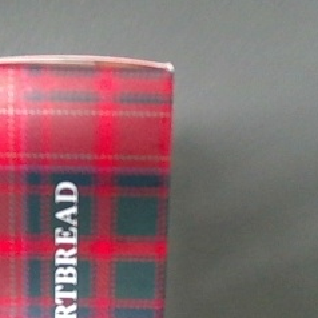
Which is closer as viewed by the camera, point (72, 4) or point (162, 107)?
point (162, 107)

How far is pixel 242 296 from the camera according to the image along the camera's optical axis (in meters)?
0.317

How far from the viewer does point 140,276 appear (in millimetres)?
99

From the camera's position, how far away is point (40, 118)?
3.74 inches

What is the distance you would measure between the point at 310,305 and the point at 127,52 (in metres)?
0.189

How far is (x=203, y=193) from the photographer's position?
31.6cm

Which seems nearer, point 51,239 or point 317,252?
point 51,239

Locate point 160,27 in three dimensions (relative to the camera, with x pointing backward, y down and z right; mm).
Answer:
(-314, -76, 0)

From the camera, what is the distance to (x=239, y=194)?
0.317 meters

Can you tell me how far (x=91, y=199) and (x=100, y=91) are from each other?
0.066ft

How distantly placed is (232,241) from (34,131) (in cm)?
23.9

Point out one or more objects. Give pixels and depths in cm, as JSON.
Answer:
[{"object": "box", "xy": [65, 242], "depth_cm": 9.6}]

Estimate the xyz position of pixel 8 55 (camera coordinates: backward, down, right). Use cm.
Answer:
(-30.9, -6.1, -8.9)

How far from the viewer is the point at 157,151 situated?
3.93 inches

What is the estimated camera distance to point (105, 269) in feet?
0.320

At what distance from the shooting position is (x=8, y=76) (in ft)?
0.308

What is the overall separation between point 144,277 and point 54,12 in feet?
0.802
